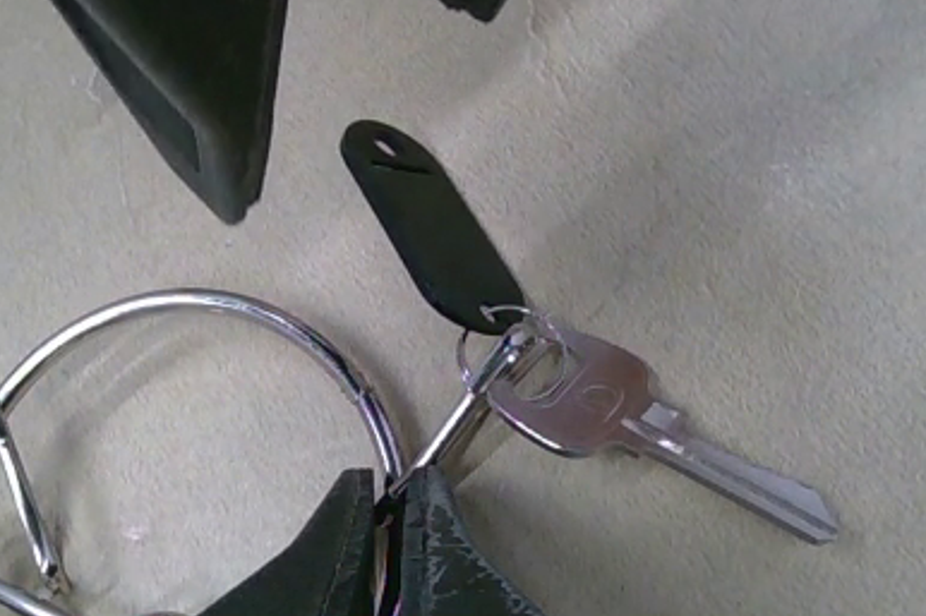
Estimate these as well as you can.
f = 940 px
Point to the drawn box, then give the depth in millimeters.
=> I don't see any drawn box in this image.
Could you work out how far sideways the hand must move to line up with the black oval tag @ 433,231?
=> For the black oval tag @ 433,231: 6 mm right.
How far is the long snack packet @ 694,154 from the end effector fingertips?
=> I can't see the long snack packet here.
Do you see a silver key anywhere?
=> yes
